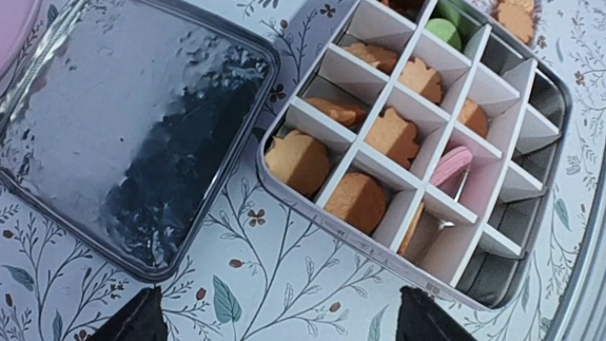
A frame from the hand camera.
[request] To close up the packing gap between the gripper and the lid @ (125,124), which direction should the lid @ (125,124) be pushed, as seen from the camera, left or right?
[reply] right
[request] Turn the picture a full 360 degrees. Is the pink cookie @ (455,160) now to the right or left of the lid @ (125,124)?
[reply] right
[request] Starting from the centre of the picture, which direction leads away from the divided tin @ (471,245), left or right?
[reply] left
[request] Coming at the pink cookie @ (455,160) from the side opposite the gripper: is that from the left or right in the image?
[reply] right
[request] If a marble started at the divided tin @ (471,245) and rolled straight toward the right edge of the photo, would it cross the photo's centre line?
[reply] no
